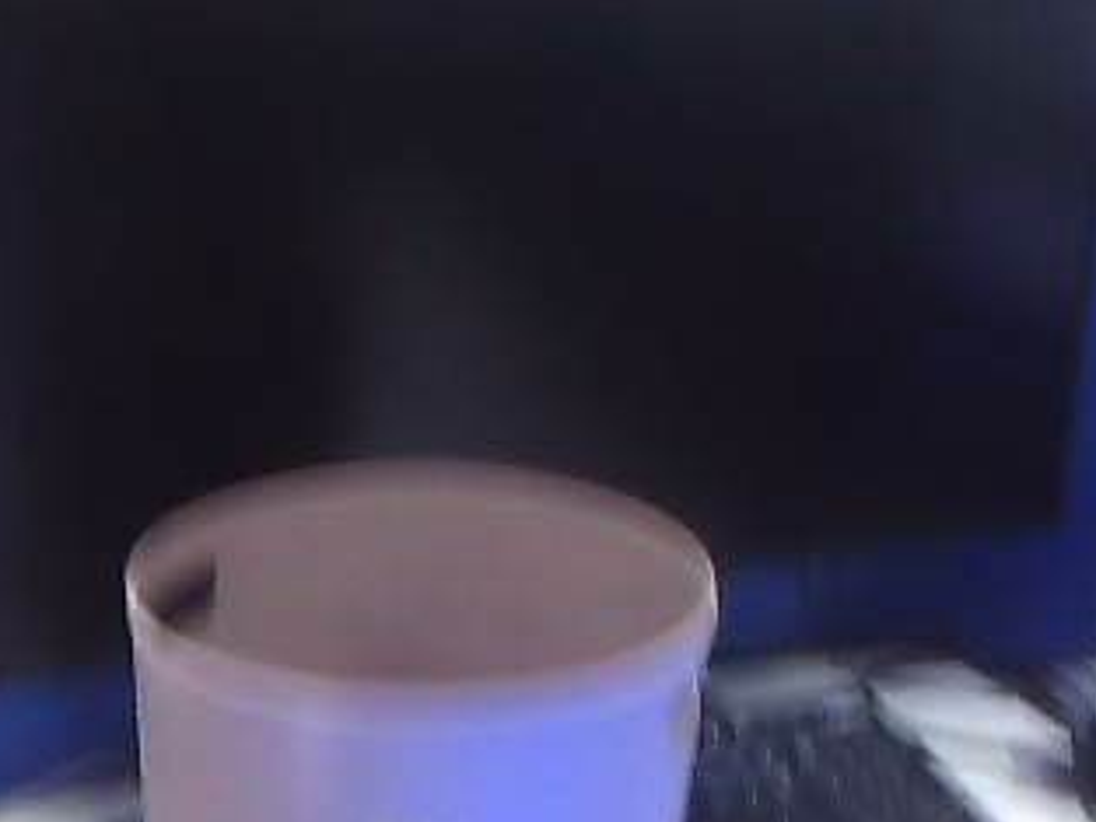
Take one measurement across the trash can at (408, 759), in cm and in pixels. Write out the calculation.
Actual size ≈ 17.6 cm
Opposite edges: (141, 759), (691, 759)
Apparent size = 691 − 141 = 550 px
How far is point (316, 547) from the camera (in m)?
0.632
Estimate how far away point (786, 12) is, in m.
0.804
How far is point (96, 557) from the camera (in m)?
0.714
